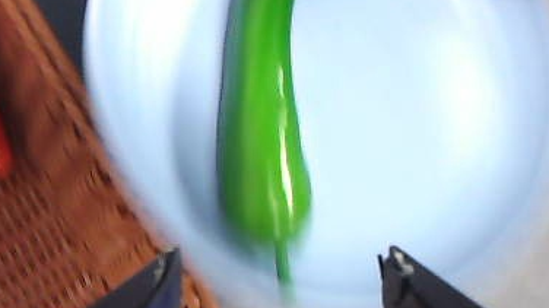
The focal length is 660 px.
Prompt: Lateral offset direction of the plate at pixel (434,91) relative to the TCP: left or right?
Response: Right.

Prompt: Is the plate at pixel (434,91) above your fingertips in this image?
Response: Yes.

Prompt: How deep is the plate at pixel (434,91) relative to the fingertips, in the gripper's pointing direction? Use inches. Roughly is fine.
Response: Around 6 inches.

